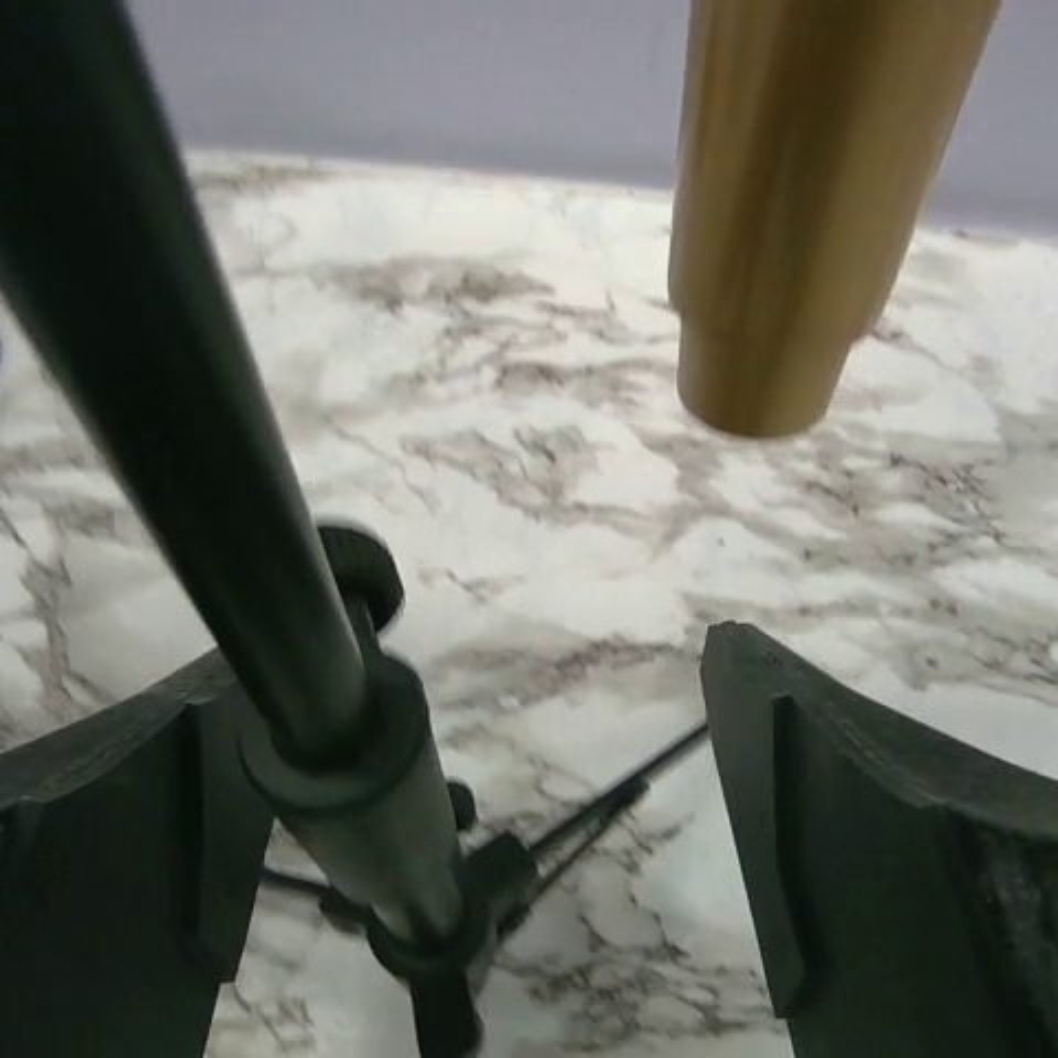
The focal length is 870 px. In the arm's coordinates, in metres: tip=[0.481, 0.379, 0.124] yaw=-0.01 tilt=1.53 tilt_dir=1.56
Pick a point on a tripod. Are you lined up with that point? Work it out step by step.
Tripod: pixel (27, 109)
Spot straight below the gripper: (522, 844)
Offset right in the picture ≈ -0.011 m
Offset up in the picture ≈ -0.041 m, ignoring height (the point only appears above the landing spot because of the viewpoint)
Picture right, in the arm's axes = (cos(yaw), sin(yaw)) = (cos(-0.01), sin(-0.01)) = (1.000, -0.010)
Picture up, in the arm's axes = (-sin(yaw), cos(yaw)) = (0.010, 1.000)
Move = offset right * picture right + offset up * picture up = -0.011 * (1.000, -0.010) + (-0.041) * (0.010, 1.000) = (-0.011, -0.041) m
New position = tip + move = (0.481, 0.379) + (-0.011, -0.041) = (0.470, 0.338) m
Distance to move = sqrt((-0.011)^2 + (-0.041)^2) = 0.042 m
Lined up (within 0.02 m)? 0.042 >= 0.02, so no
